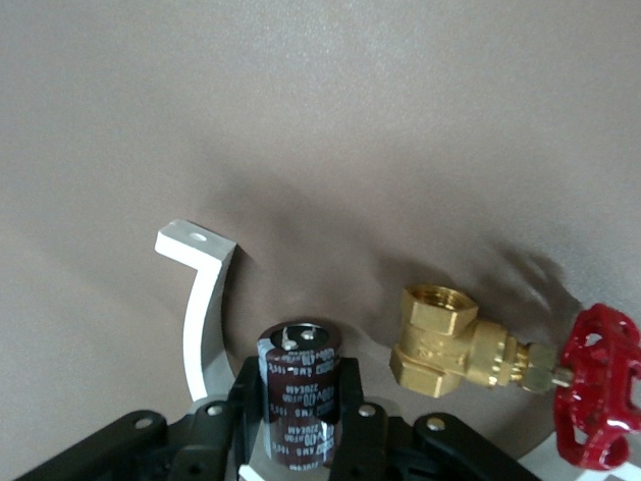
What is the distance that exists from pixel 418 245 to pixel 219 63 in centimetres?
10.2

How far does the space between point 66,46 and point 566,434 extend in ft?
0.75

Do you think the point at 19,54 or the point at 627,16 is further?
the point at 19,54

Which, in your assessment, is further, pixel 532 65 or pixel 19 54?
pixel 19 54

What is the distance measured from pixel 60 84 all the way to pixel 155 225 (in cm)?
6.7

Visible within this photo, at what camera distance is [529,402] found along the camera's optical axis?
0.16 meters

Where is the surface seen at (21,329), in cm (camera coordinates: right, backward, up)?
(-14.5, -19.2, -4.3)

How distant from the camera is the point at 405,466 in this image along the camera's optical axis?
0.346 feet

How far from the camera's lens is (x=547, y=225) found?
143mm

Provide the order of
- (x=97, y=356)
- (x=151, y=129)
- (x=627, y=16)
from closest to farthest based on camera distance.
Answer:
(x=627, y=16) < (x=151, y=129) < (x=97, y=356)

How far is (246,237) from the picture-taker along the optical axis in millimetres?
163

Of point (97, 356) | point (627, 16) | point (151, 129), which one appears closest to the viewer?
point (627, 16)

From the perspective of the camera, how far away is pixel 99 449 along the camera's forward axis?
9.8 centimetres

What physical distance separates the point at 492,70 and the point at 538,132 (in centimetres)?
2.7

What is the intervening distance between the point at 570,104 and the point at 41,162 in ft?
0.68

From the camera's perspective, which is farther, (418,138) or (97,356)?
(97,356)

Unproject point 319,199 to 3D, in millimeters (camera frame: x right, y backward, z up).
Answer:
(0, -154, 16)

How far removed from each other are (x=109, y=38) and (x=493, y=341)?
18.2cm

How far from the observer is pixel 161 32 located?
0.489 ft

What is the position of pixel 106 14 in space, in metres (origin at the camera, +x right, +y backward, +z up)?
(-0.081, -0.151, 0.086)

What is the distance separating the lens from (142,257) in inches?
6.79

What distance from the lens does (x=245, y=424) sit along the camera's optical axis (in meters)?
0.12

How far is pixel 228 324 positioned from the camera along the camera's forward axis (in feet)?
0.57
